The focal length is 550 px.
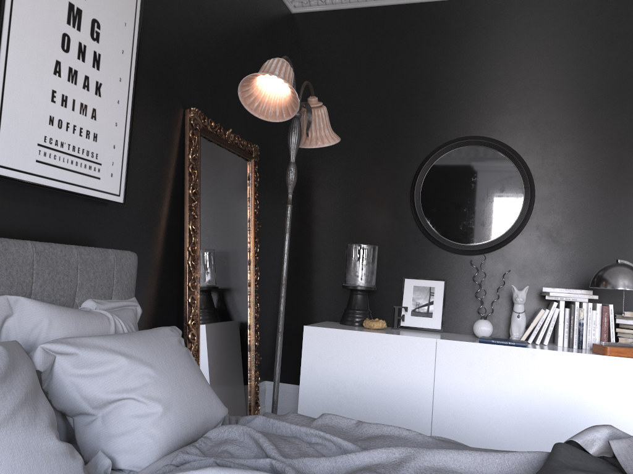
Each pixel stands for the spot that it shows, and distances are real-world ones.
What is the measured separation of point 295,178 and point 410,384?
1.59m

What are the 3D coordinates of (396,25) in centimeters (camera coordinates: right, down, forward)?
(66, -183, 451)

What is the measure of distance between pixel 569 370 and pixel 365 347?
4.17 ft

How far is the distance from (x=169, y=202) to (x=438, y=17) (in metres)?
2.74

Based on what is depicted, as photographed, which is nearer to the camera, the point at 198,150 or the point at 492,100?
the point at 198,150

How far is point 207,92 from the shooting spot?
349 cm

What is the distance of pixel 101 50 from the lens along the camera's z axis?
2.48 meters

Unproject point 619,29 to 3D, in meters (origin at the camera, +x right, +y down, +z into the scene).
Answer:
(2.21, -1.59, 4.00)

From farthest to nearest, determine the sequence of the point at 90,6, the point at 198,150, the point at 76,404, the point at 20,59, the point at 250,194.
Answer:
the point at 250,194 > the point at 198,150 > the point at 90,6 > the point at 20,59 > the point at 76,404

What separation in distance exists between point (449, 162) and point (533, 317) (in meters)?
1.33

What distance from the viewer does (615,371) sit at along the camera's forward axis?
327cm

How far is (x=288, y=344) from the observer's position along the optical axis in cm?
460

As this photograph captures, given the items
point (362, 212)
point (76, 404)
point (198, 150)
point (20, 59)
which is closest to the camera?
point (76, 404)

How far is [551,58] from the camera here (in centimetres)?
413

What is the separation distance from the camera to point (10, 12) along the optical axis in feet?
6.60

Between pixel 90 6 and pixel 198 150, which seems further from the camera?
pixel 198 150

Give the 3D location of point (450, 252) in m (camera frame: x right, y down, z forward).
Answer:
(1.04, 0.04, 4.25)

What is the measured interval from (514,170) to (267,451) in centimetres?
325

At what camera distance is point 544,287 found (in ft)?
12.3

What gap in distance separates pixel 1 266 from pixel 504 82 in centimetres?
369

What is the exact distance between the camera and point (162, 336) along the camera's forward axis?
2084mm

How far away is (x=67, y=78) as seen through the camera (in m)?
2.29
